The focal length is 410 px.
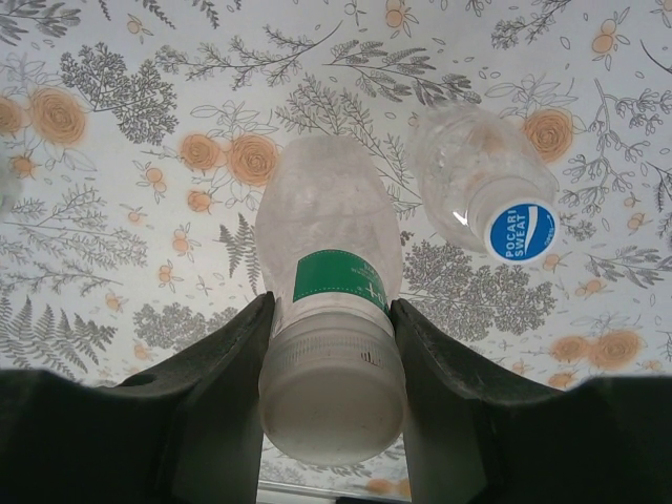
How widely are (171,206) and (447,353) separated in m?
0.294

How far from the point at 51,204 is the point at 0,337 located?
167 millimetres

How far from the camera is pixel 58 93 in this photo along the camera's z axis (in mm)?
296

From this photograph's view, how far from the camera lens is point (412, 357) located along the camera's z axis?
10.6 centimetres

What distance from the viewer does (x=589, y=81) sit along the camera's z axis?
28.2 centimetres

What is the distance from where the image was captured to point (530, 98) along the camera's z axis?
0.288 m

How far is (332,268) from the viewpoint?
0.140m

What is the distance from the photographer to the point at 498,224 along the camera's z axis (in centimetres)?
15.9

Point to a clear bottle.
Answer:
(328, 215)

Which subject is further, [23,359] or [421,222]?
[23,359]

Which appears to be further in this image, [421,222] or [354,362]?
[421,222]

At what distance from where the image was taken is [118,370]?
0.411m

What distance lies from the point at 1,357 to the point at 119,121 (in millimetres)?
287

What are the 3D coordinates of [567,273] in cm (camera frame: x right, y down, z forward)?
(19.4, 2.0, 34.7)

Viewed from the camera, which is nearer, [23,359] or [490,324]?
[490,324]

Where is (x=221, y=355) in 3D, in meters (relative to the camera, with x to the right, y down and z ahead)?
(-0.025, 0.023, 0.088)

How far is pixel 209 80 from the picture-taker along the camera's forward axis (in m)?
0.289

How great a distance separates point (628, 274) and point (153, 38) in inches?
16.21
